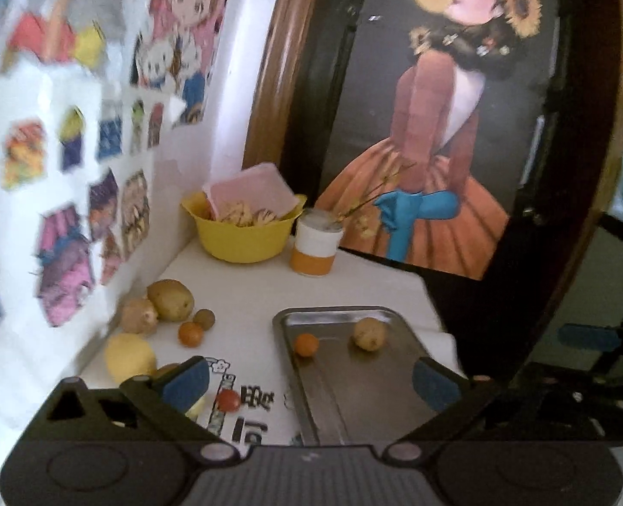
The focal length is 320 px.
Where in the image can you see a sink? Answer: I can't tell, because I don't see any sink.
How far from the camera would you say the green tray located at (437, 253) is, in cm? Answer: There isn't a green tray in this view.
